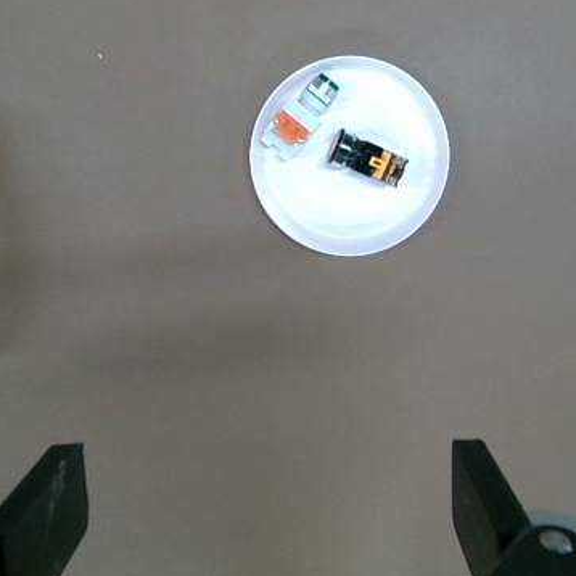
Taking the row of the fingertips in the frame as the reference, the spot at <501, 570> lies below it.
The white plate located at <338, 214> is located 445 mm from the end effector's fingertips.
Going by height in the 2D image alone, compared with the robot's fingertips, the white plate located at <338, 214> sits higher.
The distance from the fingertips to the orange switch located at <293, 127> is 429 mm.
